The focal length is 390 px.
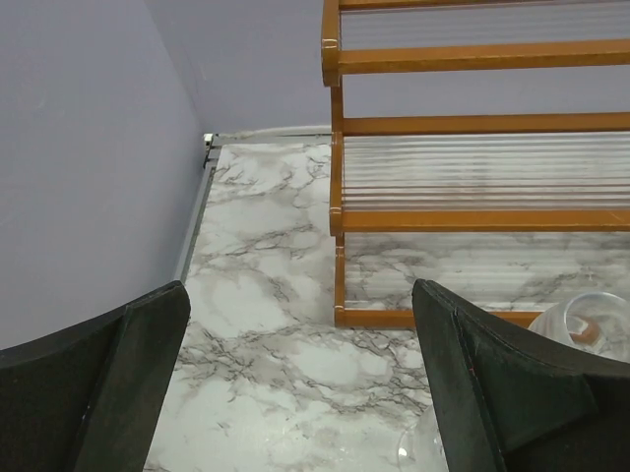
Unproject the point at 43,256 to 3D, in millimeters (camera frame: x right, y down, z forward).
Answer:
(-245, 13, 340)

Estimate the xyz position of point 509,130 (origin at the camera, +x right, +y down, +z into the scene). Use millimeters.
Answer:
(199, -116, 400)

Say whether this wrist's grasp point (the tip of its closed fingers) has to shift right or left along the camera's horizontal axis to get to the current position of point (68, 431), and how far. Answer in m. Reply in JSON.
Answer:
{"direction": "left", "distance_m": 0.043}

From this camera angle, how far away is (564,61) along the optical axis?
24.6cm

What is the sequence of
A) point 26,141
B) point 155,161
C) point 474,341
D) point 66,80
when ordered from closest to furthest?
point 474,341 → point 26,141 → point 66,80 → point 155,161

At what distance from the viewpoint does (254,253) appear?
53.0 cm

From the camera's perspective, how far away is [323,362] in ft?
1.46

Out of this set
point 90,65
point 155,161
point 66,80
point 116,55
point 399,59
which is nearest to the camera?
point 399,59

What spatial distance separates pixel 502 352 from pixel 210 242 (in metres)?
0.50

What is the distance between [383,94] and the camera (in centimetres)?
54.5

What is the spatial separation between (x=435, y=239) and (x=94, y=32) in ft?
1.52

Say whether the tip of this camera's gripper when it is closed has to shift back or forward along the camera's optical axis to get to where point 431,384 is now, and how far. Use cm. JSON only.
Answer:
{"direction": "back", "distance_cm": 2.0}

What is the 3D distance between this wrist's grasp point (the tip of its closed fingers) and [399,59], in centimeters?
18.4

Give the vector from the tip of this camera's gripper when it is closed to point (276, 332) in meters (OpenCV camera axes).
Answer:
(-0.044, 0.093, 0.318)

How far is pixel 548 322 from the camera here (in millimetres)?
284

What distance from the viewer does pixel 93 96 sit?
1.314ft

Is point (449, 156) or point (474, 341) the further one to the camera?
point (449, 156)

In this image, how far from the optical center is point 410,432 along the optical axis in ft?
1.31

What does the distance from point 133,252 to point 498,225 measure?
1.345ft

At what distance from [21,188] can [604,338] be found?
0.48m

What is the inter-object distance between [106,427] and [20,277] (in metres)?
0.30

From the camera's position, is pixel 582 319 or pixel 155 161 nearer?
pixel 582 319

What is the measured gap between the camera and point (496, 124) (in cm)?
40.3

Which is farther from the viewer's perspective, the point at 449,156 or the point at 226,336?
the point at 449,156

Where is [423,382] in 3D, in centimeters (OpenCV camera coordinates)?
(11.6, 15.5, 42.4)

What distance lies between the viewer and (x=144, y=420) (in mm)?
111

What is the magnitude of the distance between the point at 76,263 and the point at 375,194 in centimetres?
38.4
